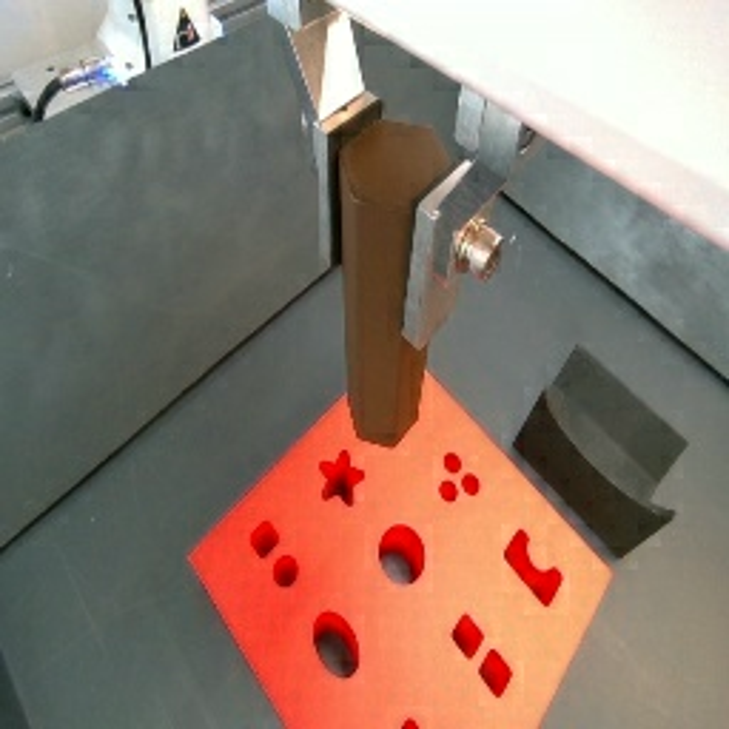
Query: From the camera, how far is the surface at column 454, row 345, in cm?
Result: Roughly 48.9 centimeters.
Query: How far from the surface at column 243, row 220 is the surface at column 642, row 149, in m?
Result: Roughly 0.428 meters.
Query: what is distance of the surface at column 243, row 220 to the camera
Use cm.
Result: Roughly 45.3 centimeters.
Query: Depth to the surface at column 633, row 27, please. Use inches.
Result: Roughly 2.6 inches.
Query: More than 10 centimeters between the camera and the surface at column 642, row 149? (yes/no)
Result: No.
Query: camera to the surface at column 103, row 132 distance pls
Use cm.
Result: Roughly 38.1 centimeters.
